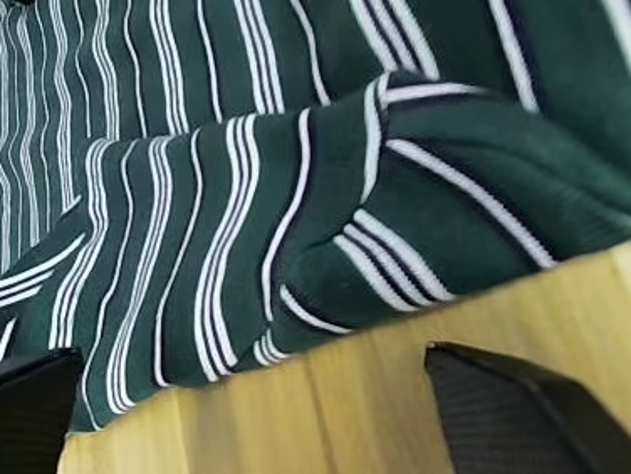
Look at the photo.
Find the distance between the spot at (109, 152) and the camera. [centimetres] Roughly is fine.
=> About 19 centimetres.
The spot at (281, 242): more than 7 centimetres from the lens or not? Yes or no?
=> Yes
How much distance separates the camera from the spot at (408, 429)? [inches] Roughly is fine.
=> Estimated at 4 inches.
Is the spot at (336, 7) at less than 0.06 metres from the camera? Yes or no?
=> No
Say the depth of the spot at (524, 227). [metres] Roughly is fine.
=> I'd estimate 0.10 metres.
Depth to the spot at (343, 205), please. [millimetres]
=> Maybe 119 millimetres.
